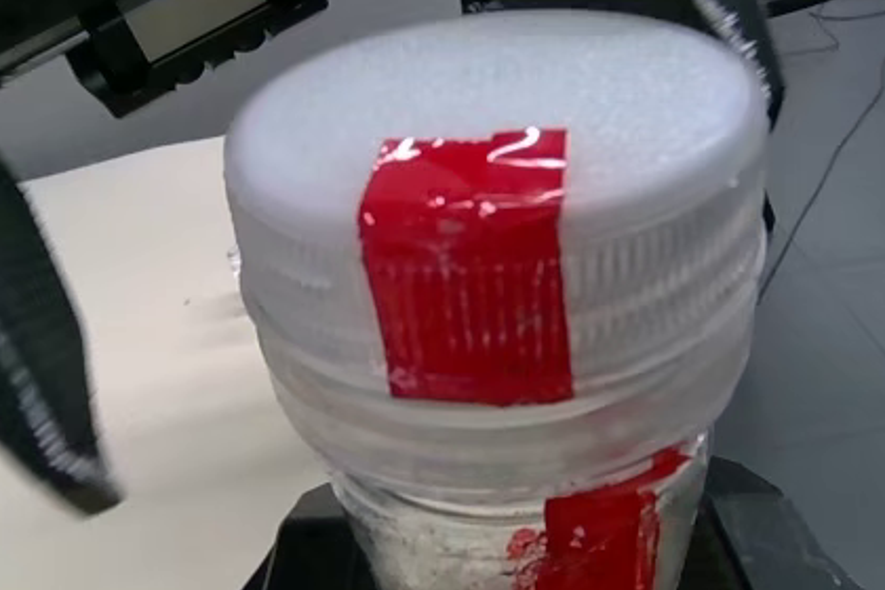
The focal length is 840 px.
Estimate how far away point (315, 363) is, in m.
0.055
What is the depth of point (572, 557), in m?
0.061
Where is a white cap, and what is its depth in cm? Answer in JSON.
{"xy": [658, 106], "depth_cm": 5.5}
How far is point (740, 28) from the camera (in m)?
0.063
